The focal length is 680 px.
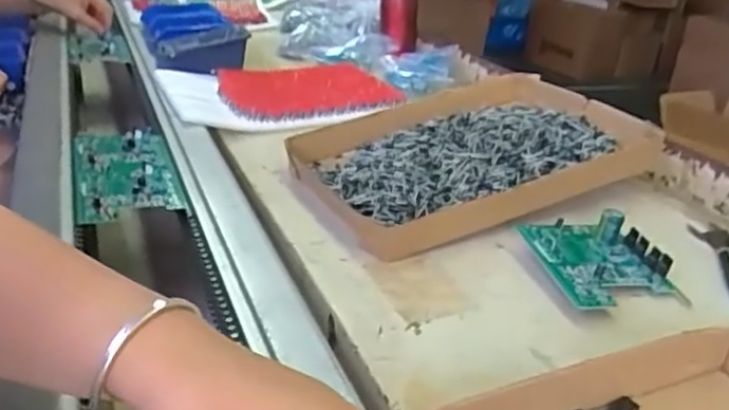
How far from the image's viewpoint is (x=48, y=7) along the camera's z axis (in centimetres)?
136.4

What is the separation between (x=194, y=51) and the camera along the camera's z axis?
1.17m

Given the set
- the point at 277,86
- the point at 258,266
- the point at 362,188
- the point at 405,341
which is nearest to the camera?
the point at 405,341

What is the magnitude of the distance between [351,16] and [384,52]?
208 millimetres

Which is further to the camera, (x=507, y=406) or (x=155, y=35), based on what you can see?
(x=155, y=35)

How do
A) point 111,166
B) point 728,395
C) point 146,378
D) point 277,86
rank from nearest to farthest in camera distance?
point 146,378 → point 728,395 → point 111,166 → point 277,86

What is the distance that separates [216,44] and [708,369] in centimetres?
93.8

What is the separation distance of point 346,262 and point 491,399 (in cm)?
23.5

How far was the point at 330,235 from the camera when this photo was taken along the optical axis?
2.034 feet

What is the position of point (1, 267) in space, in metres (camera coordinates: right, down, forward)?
(-0.160, 0.028, 0.300)

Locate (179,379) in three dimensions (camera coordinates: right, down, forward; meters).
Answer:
(-0.072, 0.068, 0.265)

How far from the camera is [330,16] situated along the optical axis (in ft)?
4.51

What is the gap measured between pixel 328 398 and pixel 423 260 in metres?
0.31

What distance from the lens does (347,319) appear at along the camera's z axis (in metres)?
0.50

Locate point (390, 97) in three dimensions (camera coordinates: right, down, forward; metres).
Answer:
(0.036, -0.150, 0.955)

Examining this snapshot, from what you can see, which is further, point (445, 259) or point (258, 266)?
point (445, 259)

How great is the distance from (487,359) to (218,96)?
2.111ft

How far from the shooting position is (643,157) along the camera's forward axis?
2.153 ft

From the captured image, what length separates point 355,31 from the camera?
4.496 ft

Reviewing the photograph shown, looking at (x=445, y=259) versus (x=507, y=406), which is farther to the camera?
(x=445, y=259)

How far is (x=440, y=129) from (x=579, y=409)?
41.3cm

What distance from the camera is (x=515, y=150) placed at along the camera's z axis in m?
0.69

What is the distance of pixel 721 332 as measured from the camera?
417 mm
